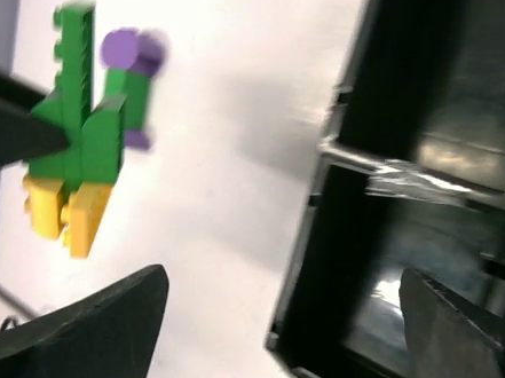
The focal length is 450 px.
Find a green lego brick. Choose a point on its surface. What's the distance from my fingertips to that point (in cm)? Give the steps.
Where the fingertips would meet: at (281, 276), depth: about 14.9 cm
Green lego brick: at (103, 126), depth: about 24.7 cm
Forward = object depth - fingertip depth = 24.7 - 14.9 = 9.8 cm
Right of the fingertips: about -10.2 cm
Down from the fingertips: about -7.1 cm
Straight-line distance = sqrt(forward^2 + right^2 + down^2) = sqrt(9.8^2 + (-10.2)^2 + (-7.1)^2) = 15.8 cm
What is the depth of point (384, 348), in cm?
33.5
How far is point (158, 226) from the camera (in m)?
0.475
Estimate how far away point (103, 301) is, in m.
0.107
